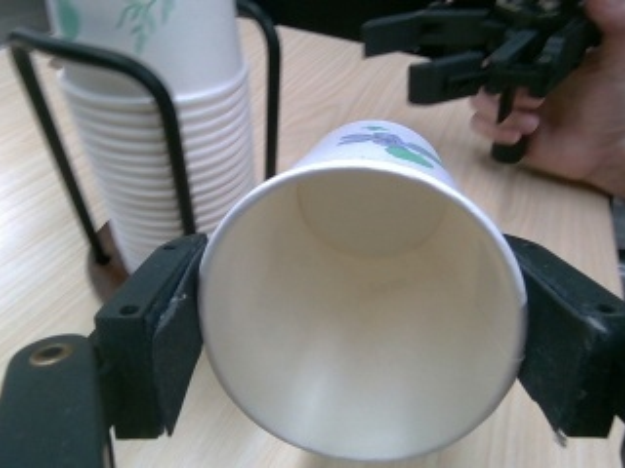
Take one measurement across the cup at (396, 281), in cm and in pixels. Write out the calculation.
Actual size ≈ 6.0 cm
Edge pixels: (238, 407), (483, 213)
Size in the image = √((483 − 238)² + (407 − 213)²) = 313 px
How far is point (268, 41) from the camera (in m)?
0.179
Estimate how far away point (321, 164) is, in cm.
7.2
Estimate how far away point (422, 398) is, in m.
0.092
